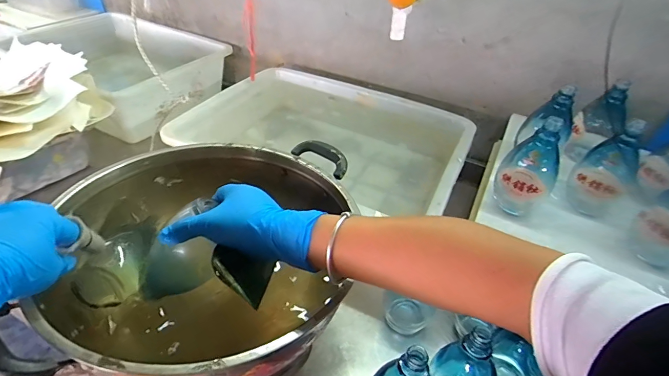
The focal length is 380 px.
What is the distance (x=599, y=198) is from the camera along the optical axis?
1.868ft

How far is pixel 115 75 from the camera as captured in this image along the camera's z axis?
117.5cm

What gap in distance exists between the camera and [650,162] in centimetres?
58.8

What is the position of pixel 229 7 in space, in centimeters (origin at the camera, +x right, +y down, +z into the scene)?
(-26.1, -45.0, 94.2)

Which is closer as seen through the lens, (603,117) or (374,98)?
(603,117)

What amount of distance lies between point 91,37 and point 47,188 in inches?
24.15

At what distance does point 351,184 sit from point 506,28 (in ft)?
1.396

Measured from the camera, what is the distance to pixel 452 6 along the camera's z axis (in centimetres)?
73.3

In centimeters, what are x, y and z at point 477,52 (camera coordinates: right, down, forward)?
(29.4, -27.9, 78.1)

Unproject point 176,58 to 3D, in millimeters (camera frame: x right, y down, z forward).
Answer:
(-464, -381, 1108)

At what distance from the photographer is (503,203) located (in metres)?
0.570

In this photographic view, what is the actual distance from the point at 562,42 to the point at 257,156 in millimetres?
593

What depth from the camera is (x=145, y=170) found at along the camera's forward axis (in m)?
0.503

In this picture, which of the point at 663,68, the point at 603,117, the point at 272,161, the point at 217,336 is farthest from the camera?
the point at 663,68

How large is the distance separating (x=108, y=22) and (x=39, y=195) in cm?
65.0

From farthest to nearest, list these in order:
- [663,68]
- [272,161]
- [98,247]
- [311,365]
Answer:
[663,68], [272,161], [311,365], [98,247]

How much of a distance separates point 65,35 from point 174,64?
12.23 inches

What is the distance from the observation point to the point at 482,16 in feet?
2.395

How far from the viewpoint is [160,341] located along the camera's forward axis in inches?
15.74

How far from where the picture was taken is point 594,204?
1.946 ft

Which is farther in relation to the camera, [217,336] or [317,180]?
[317,180]

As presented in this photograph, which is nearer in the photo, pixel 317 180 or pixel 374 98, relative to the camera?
pixel 317 180

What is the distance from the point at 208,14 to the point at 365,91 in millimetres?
510
